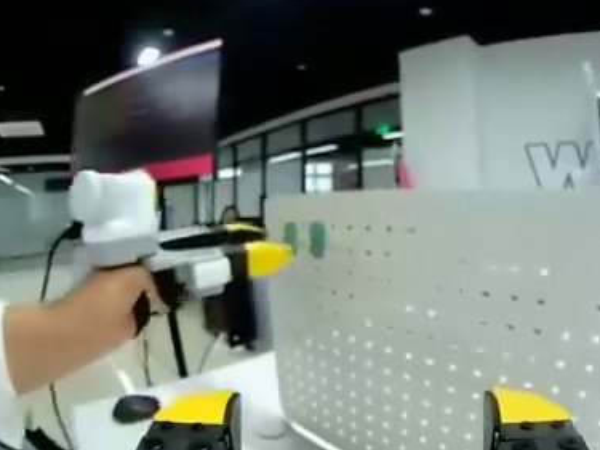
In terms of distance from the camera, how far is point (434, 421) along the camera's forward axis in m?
0.292

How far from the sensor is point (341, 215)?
0.375 metres

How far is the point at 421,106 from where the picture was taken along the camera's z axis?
2742 millimetres

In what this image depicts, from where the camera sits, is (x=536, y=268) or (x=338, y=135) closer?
(x=536, y=268)

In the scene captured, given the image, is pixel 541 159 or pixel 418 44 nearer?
pixel 541 159

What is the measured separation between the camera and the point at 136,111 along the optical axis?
0.806m

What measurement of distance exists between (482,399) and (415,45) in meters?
3.212

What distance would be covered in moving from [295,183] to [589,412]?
469.7 cm

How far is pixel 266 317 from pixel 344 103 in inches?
112.95

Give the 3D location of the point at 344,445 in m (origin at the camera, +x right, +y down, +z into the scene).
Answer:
(0.050, 0.310, 0.402)

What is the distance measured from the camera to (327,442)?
0.431 metres

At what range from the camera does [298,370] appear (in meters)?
0.464

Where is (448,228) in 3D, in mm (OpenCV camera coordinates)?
(129, 2, 276)

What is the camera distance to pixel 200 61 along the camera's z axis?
745 millimetres

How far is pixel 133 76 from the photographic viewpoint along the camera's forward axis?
2.664ft

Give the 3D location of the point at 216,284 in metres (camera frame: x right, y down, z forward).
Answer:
(-0.073, 0.050, 0.284)

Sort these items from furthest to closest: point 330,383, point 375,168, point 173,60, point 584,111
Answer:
1. point 375,168
2. point 584,111
3. point 173,60
4. point 330,383

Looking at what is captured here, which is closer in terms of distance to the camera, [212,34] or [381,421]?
[381,421]

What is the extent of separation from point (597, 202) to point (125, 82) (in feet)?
3.433

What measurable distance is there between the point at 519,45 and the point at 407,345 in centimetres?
299.3

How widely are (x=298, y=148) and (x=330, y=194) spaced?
14.628 feet

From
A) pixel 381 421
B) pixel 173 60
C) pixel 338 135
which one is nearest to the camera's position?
pixel 381 421

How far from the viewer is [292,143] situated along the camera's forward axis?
4.805 meters
